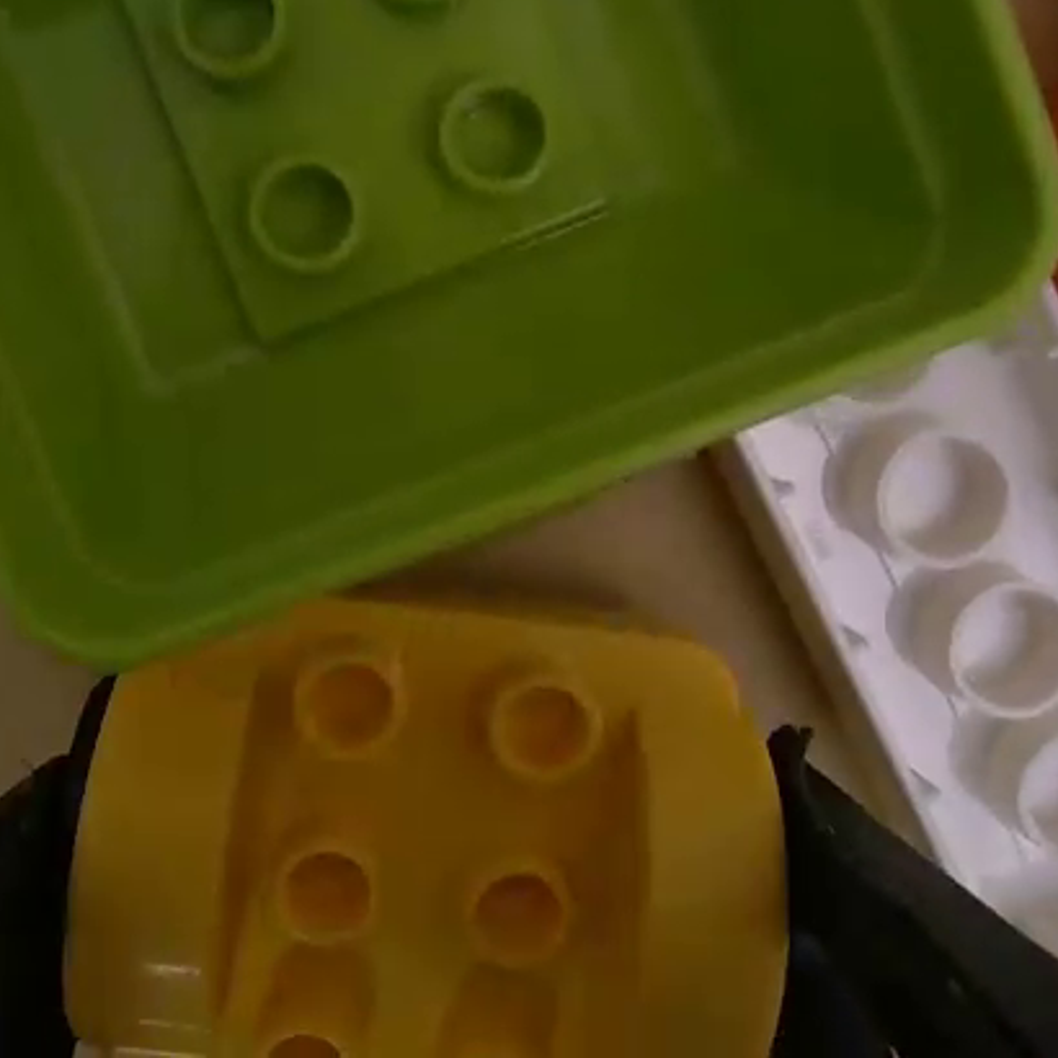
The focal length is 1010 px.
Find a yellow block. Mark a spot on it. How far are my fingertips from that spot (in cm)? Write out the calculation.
Where the fingertips would meet: pixel (403, 814), depth ≈ 9.5 cm
Yellow block: pixel (385, 832), depth ≈ 7.8 cm
Ahead = object depth − fingertip depth = 7.8 − 9.5 = -1.7 cm
Right of the fingertips ≈ -0.1 cm
Down from the fingertips ≈ -0.5 cm
Total distance = √(ahead² + right² + down²) = √((-1.7)² + (-0.1)² + (-0.5)²) = 1.8 cm
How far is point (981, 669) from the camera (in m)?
0.094
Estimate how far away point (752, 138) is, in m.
0.075
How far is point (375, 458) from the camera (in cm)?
6.6
